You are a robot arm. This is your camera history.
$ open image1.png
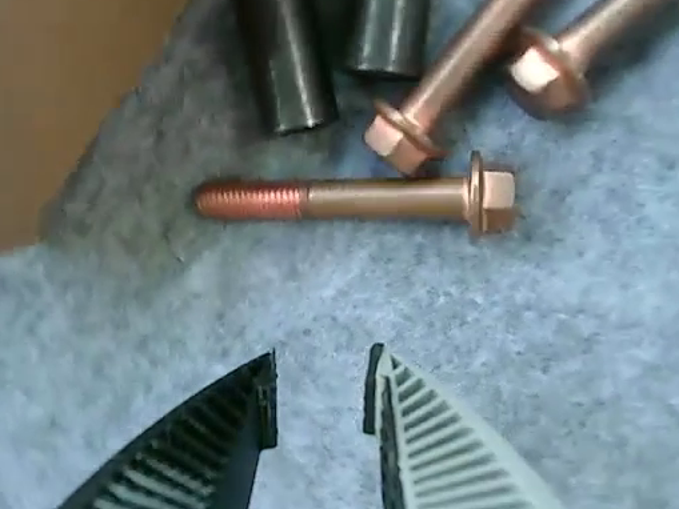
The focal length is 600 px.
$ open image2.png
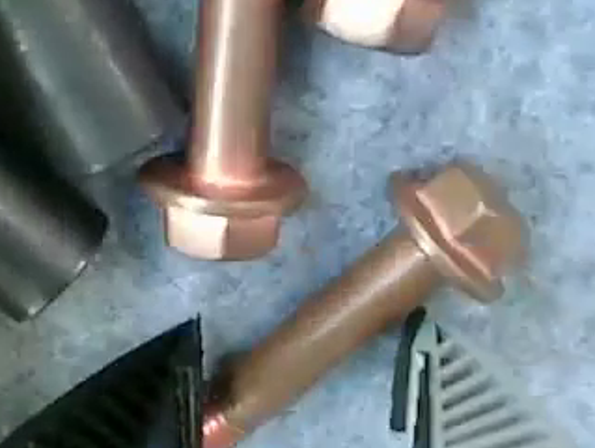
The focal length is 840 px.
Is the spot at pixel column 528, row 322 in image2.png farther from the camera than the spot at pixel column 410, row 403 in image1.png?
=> Yes.
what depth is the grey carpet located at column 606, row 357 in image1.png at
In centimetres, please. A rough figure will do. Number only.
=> 15
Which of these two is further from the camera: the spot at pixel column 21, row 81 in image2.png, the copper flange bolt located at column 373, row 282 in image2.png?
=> copper flange bolt located at column 373, row 282 in image2.png
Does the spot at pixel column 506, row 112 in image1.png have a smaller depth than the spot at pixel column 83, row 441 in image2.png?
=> No.
